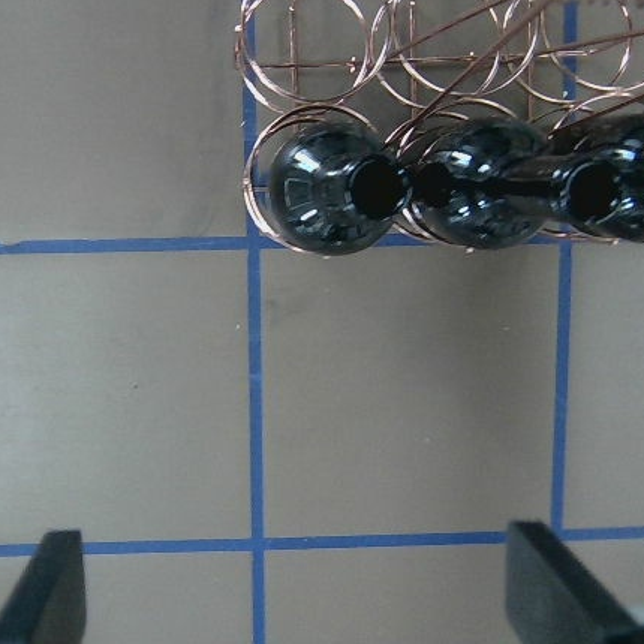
Projected onto the approach axis, the distance from the fingertips to the bottle at pixel column 340, row 187 comes to 12.0 cm.
For alignment with the bottle at pixel column 340, row 187, the direction of travel is right.
For the jaws to point directly at the bottle at pixel column 340, row 187, the camera frame direction is up.
